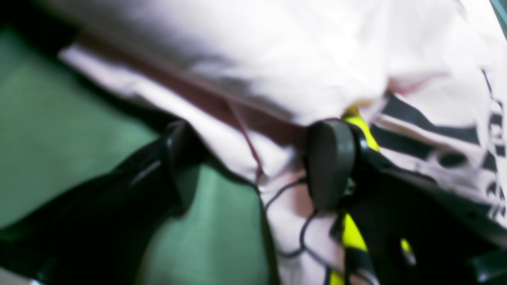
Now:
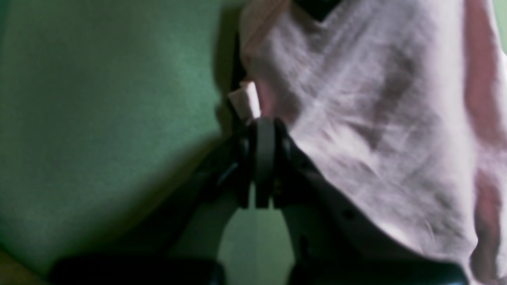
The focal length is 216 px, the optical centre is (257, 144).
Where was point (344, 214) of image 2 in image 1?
on the gripper
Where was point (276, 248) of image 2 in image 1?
out of view
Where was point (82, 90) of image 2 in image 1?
out of view
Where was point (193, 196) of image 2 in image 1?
on the gripper
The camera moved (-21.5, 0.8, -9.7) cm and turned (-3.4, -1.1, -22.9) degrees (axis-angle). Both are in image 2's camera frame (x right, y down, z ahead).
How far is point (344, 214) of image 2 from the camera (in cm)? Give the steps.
In image 1: it moves with the camera, so can't triangulate
Depth: about 6.4 cm
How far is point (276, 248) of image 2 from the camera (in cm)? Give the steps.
In image 1: out of view, so can't triangulate
Depth: about 14.7 cm
